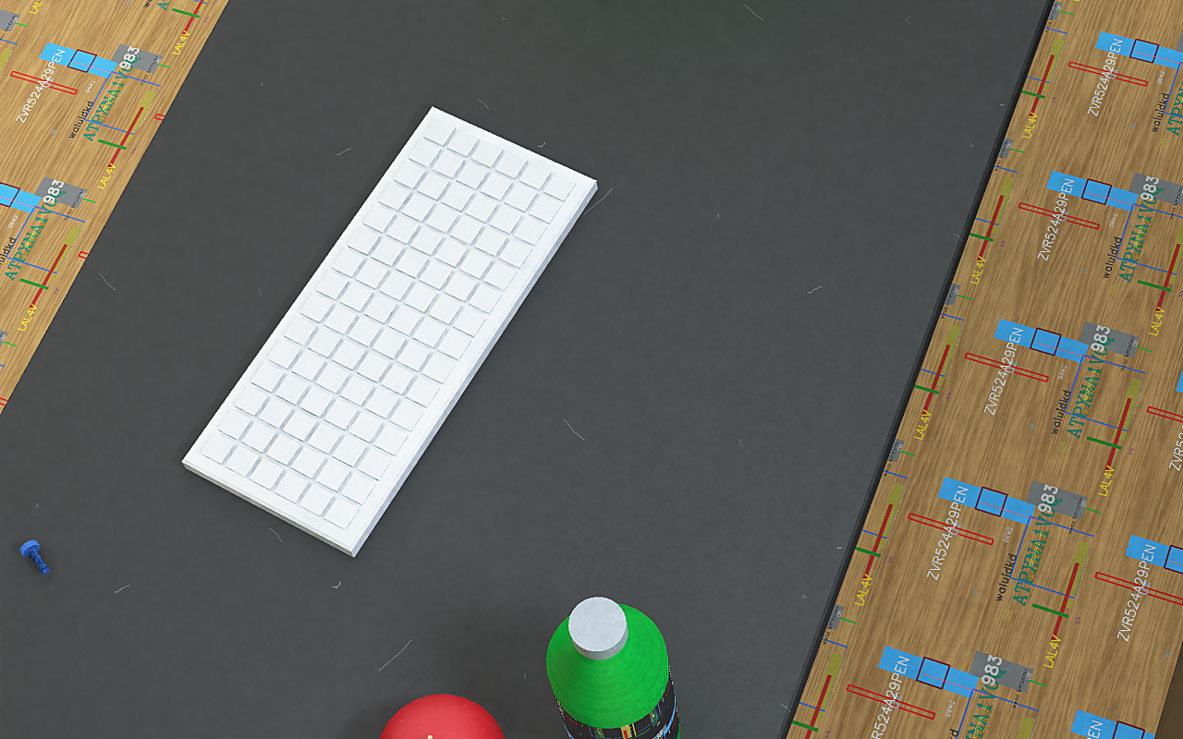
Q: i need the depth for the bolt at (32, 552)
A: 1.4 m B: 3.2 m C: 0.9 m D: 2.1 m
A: A
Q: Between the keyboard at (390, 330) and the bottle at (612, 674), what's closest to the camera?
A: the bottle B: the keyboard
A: A
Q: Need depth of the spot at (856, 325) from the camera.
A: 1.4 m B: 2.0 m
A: A
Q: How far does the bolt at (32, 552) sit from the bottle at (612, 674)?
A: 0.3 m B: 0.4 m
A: B
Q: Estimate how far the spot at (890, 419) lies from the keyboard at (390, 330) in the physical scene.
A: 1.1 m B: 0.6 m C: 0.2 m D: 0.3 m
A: D
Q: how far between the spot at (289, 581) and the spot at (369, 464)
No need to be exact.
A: 0.1 m
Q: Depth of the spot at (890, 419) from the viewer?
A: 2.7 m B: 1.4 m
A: B
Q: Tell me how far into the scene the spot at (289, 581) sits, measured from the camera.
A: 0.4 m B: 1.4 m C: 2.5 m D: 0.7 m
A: B
